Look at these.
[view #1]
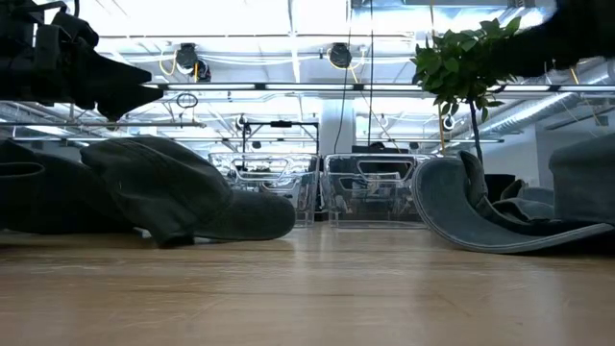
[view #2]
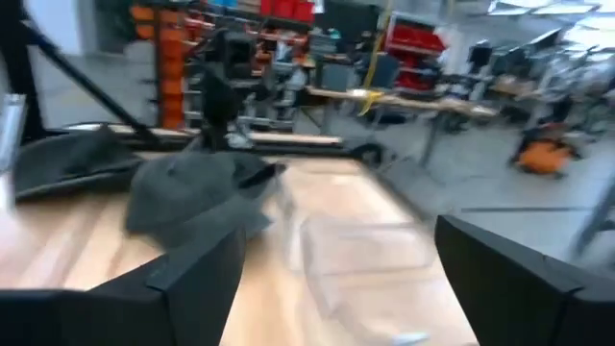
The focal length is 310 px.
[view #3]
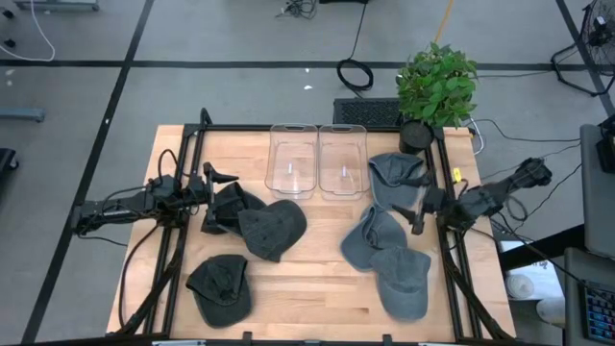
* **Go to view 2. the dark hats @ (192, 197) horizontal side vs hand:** left
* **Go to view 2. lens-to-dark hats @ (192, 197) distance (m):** 0.427
